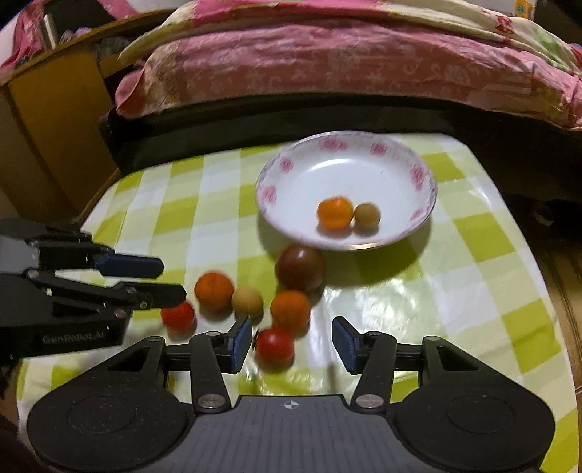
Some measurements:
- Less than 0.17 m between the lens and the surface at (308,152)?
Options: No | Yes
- No
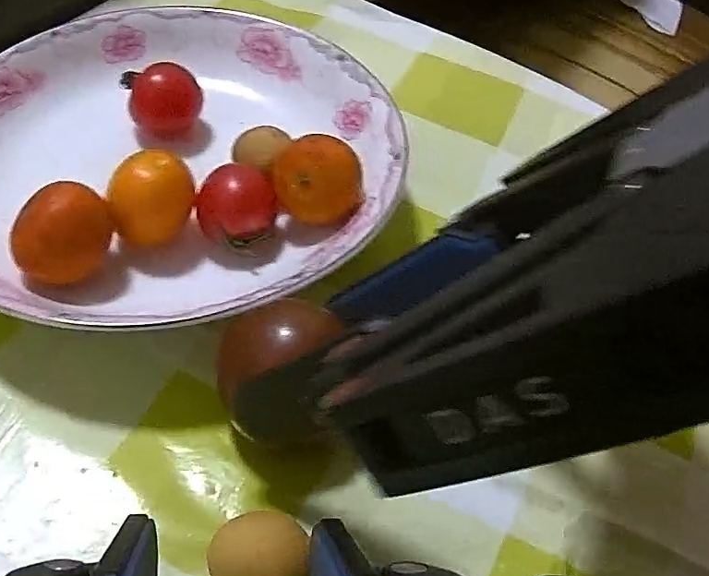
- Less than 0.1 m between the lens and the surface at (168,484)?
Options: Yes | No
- No
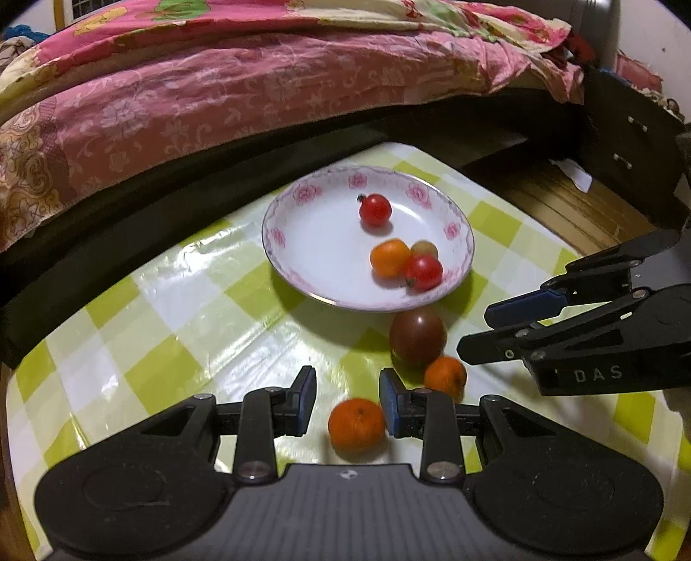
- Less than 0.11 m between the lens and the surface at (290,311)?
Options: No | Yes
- No
